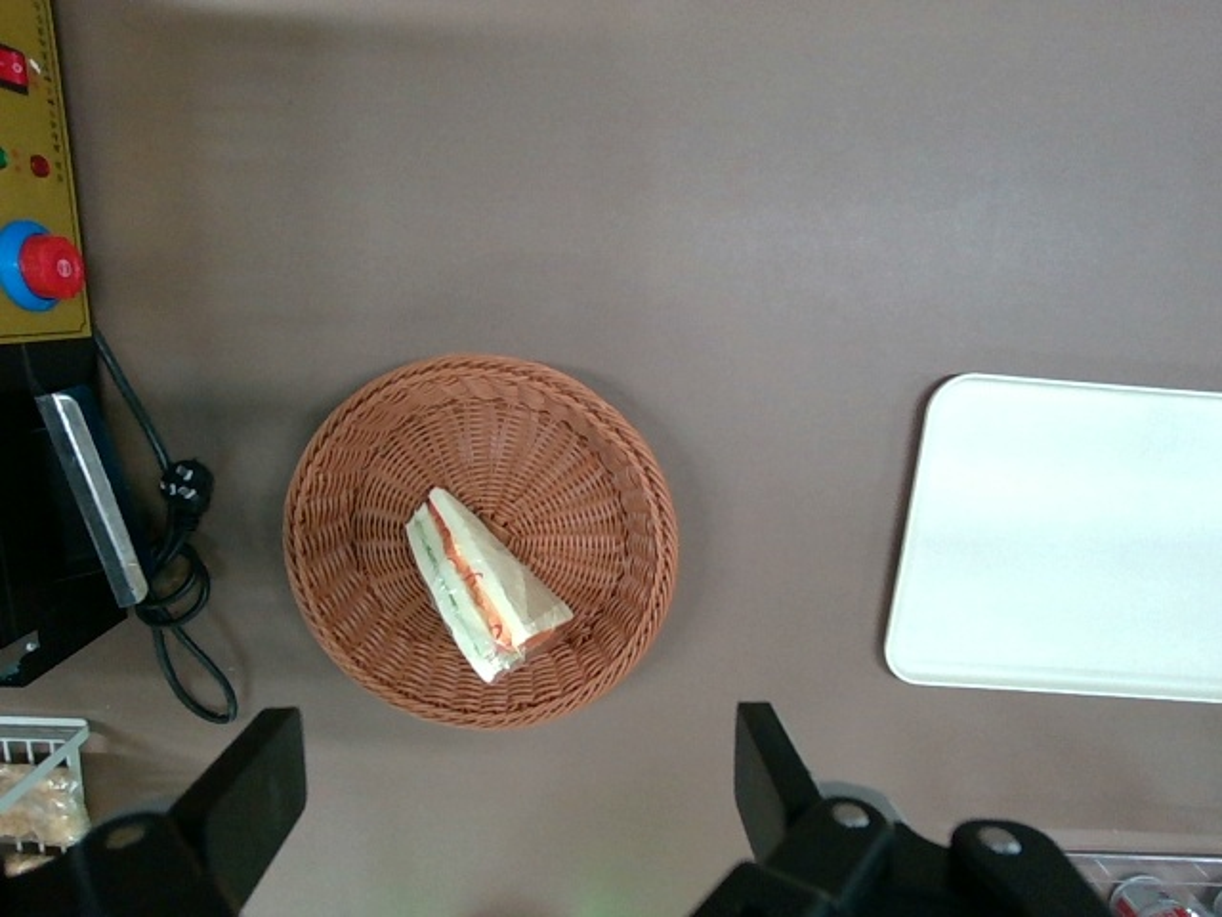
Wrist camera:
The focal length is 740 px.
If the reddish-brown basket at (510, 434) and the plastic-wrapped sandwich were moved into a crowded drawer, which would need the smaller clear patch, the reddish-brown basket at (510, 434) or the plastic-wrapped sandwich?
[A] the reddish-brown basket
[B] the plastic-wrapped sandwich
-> B
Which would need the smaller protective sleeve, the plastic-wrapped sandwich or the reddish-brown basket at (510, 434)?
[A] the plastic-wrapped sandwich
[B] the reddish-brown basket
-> A
